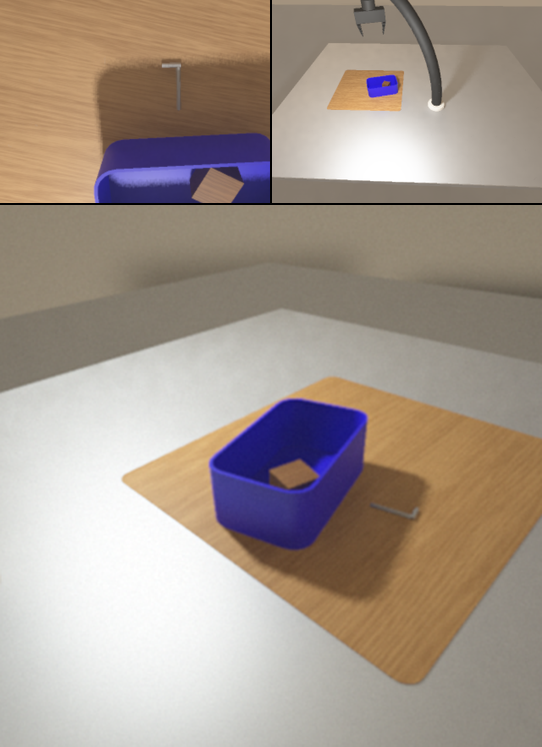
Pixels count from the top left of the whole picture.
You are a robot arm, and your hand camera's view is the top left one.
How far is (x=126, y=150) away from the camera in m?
0.39

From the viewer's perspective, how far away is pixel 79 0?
1.236 ft

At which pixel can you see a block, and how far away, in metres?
(216, 186), 0.379 metres

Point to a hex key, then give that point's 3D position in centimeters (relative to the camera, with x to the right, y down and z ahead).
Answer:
(178, 81), at (4.2, -1.9, 38.8)

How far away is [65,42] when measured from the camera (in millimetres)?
389

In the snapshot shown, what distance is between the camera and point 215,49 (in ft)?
1.25

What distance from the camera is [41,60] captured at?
39.6 cm

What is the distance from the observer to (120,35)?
15.09 inches
